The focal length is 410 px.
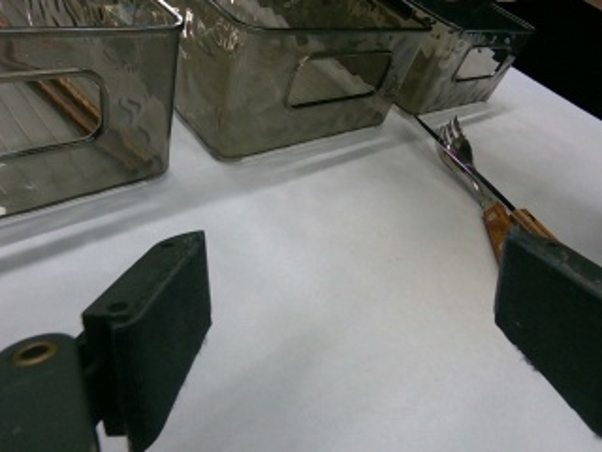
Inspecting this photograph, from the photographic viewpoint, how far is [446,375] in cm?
17.3

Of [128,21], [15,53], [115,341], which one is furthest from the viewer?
[128,21]

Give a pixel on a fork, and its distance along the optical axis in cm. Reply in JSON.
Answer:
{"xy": [469, 164], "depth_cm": 28.6}

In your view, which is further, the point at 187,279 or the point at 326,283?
the point at 326,283

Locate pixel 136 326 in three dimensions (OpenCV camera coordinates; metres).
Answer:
(-0.025, 0.015, 0.063)

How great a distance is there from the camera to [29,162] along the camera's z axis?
0.157m

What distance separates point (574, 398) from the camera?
0.074 m

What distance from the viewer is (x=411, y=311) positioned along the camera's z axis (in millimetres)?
193

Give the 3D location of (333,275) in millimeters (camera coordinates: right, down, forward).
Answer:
(16, 24, 196)

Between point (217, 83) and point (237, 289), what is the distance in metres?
0.104

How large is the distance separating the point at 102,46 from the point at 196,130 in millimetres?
94

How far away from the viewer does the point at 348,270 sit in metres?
0.201

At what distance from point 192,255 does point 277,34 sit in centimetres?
13.9

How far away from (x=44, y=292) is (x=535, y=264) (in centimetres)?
16.0

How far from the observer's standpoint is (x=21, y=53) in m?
0.130

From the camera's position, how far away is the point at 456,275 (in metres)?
0.219

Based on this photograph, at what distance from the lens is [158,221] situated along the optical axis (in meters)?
0.191

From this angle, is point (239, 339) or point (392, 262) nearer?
point (239, 339)
